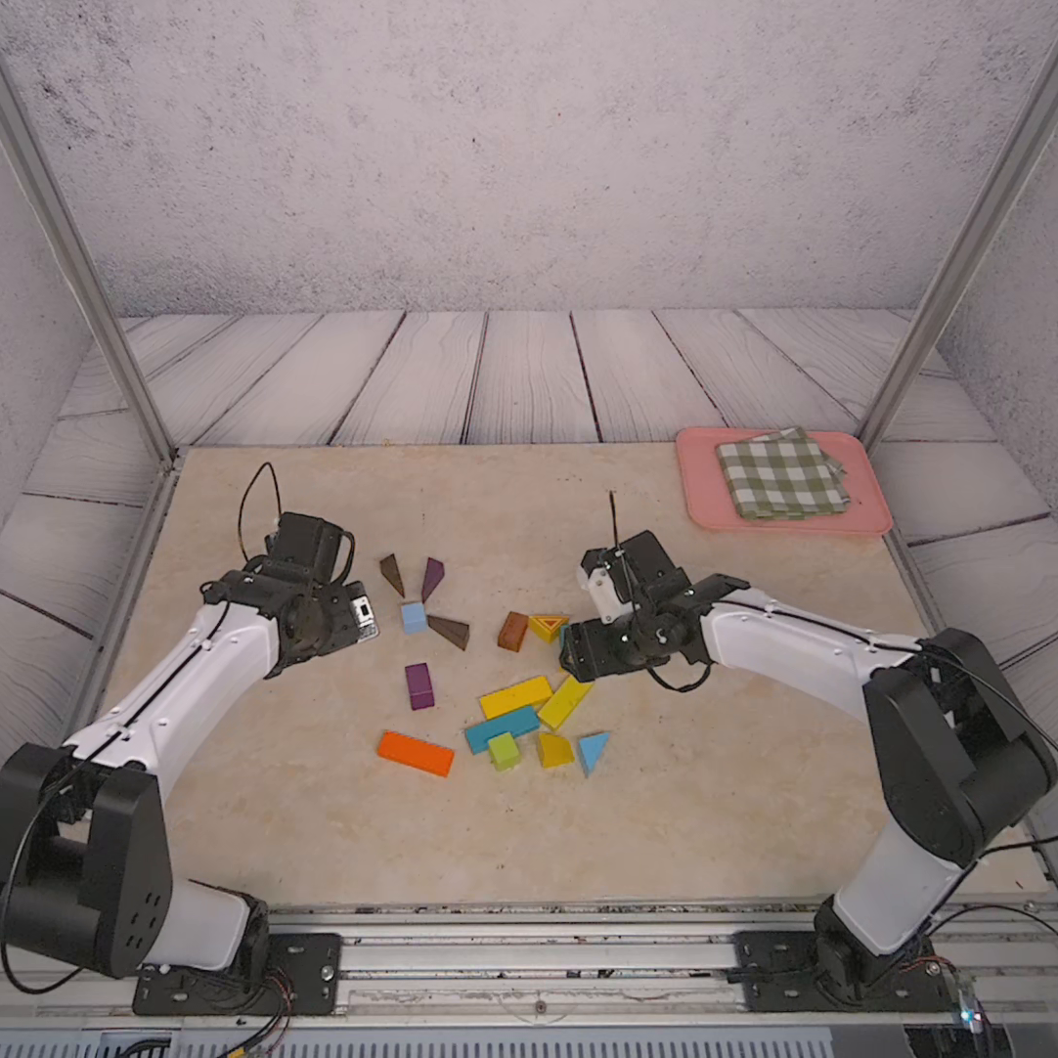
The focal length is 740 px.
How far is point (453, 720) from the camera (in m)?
0.934
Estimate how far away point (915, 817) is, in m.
0.495
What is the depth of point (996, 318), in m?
0.954
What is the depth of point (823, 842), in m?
0.837
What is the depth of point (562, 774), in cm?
88.2
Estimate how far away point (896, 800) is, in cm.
50.3
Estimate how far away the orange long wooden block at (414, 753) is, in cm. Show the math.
Edge pixels: (378, 742), (451, 764)
True size ≈ 9.3 cm
Size in pixels = sqrt((451 - 378)^2 + (764 - 742)^2) = 76 px
Depth = focal length * true size / size in pixels = 740 * 9.3 / 76 = 90.6 cm
